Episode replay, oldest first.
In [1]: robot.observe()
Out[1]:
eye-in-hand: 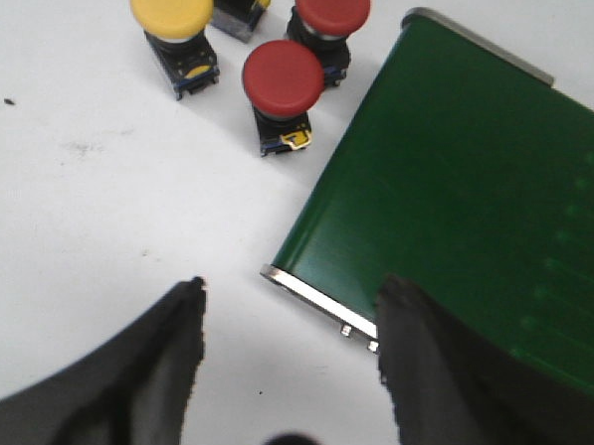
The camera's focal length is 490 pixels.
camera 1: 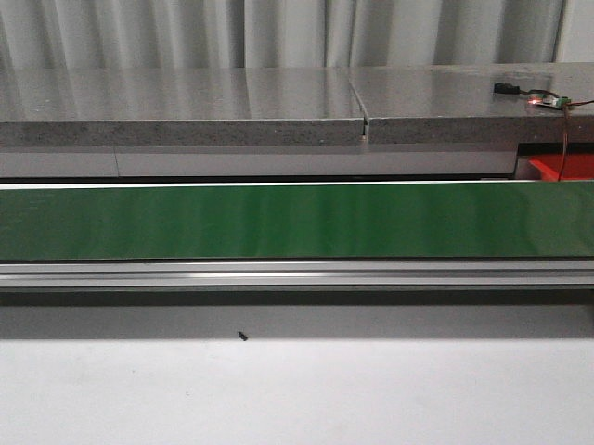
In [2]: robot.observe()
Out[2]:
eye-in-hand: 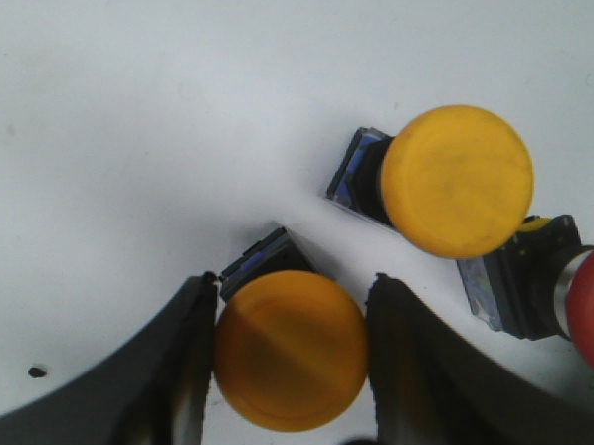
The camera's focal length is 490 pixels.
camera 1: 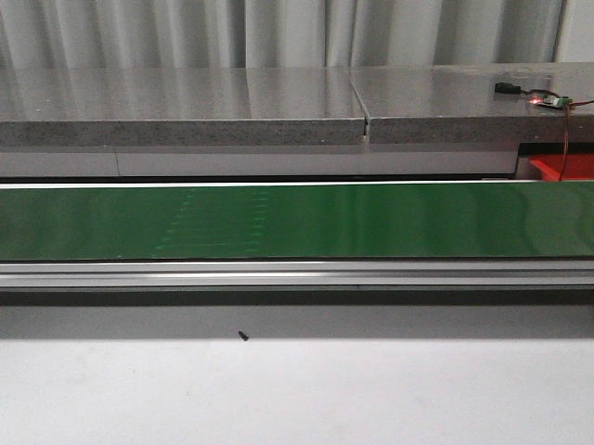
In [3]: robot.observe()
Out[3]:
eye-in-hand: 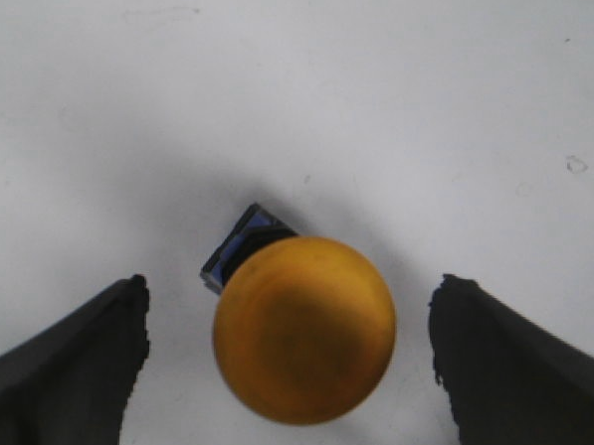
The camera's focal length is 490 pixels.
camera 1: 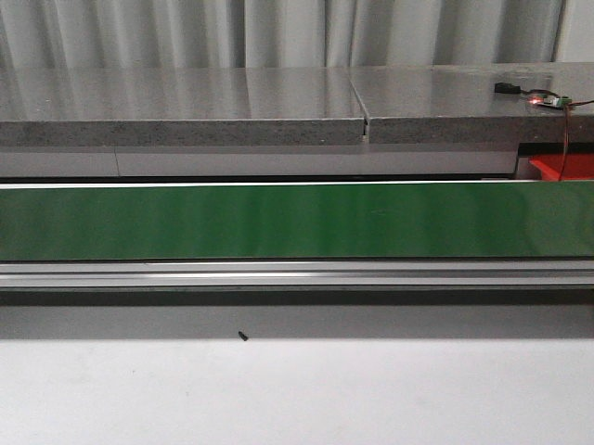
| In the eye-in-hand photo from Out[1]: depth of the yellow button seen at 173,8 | 9 in. |
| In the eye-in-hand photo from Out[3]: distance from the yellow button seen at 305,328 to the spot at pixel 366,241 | 3 in. |
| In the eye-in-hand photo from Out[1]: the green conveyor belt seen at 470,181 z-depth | 9 in. |
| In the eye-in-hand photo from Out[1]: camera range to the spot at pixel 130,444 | 3 in. |
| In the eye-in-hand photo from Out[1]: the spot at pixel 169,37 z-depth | 9 in. |
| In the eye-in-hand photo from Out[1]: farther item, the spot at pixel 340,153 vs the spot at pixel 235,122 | The spot at pixel 235,122. |
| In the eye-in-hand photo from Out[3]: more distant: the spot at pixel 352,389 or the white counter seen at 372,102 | The white counter seen at 372,102. |
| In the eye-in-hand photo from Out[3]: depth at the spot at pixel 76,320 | 4 in. |
